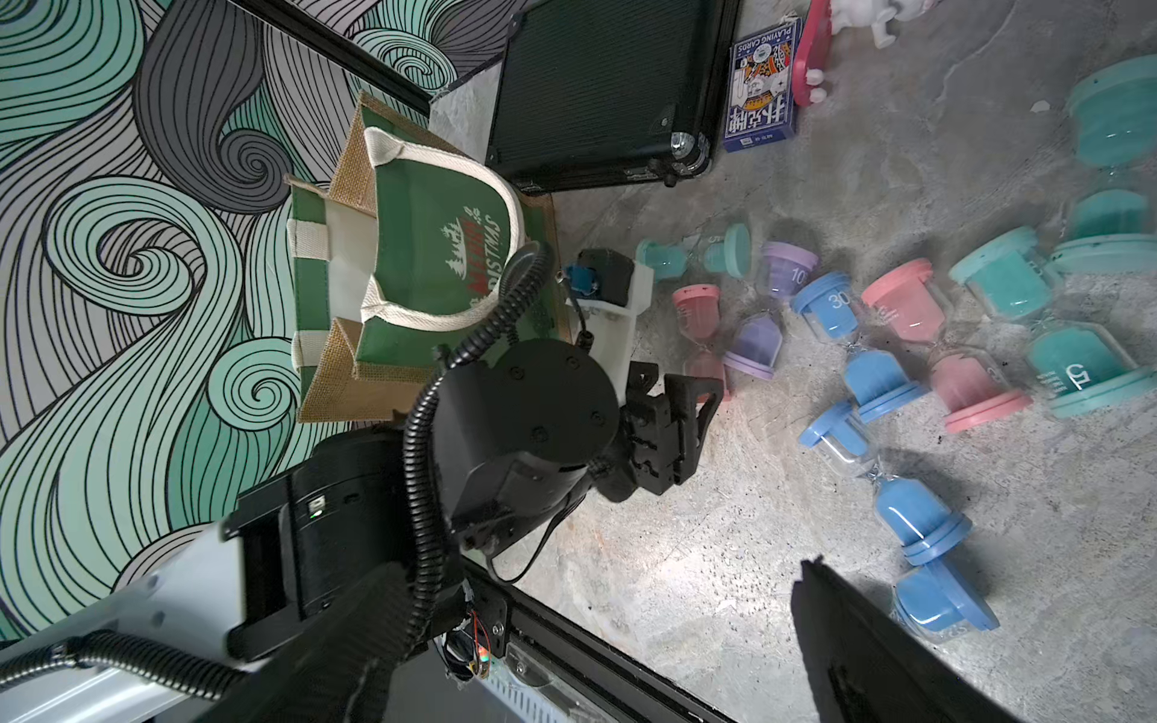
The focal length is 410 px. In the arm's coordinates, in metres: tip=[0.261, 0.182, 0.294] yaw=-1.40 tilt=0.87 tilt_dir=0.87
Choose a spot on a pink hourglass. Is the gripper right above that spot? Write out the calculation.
Pink hourglass: pixel (695, 306)
Spot straight below the gripper: (811, 476)
Gap right in the picture ≈ -0.079 m
Gap up in the picture ≈ 0.138 m
Picture right, in the arm's axes = (cos(yaw), sin(yaw)) = (cos(-1.40), sin(-1.40)) = (0.170, -0.985)
Picture up, in the arm's axes = (-sin(yaw), cos(yaw)) = (0.985, 0.170)
Move = gap right × picture right + gap up × picture up = -0.079 × (0.170, -0.985) + 0.138 × (0.985, 0.170) = (0.123, 0.101) m
Target = tip + move = (0.261, 0.182) + (0.123, 0.101) = (0.384, 0.283) m
Length of the move = √(0.123² + 0.101²) = 0.159 m
Lined up (within 0.02 m)? 0.159 ≥ 0.02, so no
